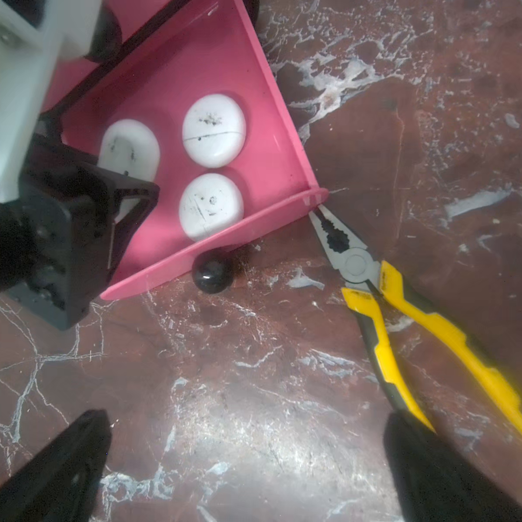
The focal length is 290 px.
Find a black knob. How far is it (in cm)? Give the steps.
Position in the image: (212, 272)
Endpoints: (193, 277), (232, 267)
Apparent size = √((232 - 193)² + (277 - 267)²) = 40 px
Physical size ≈ 2.8 cm
Distance = focal length × physical size / apparent size = 290 × 2.8 / 40 = 20.3 cm
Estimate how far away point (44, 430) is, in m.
0.277
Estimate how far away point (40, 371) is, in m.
0.287
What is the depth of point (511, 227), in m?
0.171
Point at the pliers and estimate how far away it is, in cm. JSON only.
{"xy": [372, 278], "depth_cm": 18.0}
